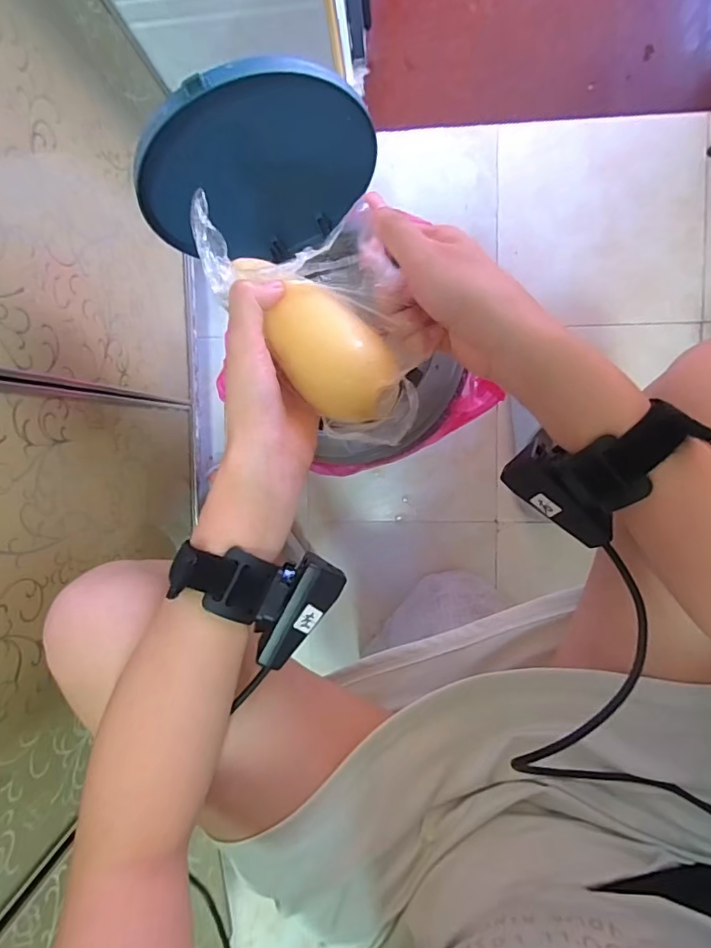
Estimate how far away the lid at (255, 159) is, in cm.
38.8
